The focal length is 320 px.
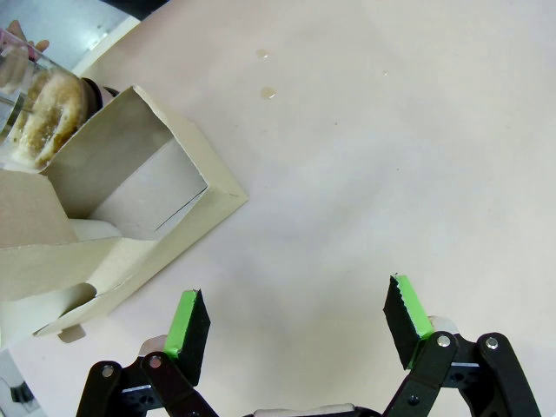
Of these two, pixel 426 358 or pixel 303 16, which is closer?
pixel 426 358

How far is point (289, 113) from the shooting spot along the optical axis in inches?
9.78

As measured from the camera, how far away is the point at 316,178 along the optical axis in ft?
0.794

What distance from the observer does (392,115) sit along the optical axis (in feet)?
0.776

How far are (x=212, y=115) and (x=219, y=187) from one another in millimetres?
101

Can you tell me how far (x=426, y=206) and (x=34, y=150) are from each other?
0.301 m

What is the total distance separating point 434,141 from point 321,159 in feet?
0.315

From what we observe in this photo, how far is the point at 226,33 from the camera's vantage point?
10.32 inches

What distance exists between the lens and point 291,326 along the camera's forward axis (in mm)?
237

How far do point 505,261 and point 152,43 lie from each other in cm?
39.1

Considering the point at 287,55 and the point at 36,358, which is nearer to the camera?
the point at 287,55

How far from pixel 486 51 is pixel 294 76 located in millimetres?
191

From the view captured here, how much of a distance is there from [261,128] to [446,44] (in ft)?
0.624

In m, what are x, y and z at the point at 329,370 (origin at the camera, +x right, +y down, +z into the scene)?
(0.042, 0.127, 0.230)

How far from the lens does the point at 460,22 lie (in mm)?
232

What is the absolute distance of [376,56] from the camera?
241mm

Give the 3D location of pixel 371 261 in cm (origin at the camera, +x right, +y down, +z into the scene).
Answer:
(7.1, 3.7, 23.2)

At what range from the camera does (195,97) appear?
26.1 cm

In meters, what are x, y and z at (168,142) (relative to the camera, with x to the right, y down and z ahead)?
(-0.096, -0.062, 0.262)

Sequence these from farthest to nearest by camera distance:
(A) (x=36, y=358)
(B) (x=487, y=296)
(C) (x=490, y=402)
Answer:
(A) (x=36, y=358)
(B) (x=487, y=296)
(C) (x=490, y=402)

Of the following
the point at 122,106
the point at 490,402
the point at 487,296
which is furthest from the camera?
the point at 487,296

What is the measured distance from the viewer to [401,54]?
23.8 centimetres

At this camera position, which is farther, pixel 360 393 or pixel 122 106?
pixel 360 393
